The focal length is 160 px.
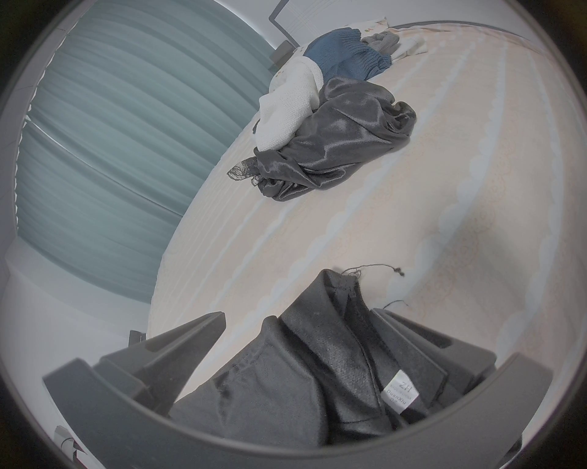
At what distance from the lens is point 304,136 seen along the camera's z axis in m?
0.169

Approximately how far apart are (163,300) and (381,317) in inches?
34.75

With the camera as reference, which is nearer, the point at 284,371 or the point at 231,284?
the point at 284,371

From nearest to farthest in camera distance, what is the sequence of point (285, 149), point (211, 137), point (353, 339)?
point (353, 339)
point (285, 149)
point (211, 137)

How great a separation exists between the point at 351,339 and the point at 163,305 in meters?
0.823

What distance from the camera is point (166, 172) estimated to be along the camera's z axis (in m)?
1.089

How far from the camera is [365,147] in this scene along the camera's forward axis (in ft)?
0.436

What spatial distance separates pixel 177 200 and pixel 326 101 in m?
1.590

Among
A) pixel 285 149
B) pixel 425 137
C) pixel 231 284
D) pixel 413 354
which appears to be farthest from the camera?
pixel 231 284

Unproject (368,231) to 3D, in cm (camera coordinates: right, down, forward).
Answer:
(6.2, -0.3, 12.3)

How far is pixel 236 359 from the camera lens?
0.474 ft

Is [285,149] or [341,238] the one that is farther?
[285,149]

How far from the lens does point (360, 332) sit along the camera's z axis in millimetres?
89

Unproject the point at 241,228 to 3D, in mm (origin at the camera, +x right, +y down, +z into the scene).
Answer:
(-91, -10, 272)

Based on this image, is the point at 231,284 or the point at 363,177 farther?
the point at 231,284

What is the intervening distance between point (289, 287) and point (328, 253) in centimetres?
5.1

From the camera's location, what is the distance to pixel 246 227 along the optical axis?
26.3 centimetres

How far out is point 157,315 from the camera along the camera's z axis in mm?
620

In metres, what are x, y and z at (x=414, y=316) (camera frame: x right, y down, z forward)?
(0.076, 0.052, 0.078)

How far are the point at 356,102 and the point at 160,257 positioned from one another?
6.888 ft

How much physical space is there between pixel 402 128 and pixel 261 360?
0.884 ft

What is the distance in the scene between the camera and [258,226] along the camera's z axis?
0.237 m

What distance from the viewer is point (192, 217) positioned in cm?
75.4
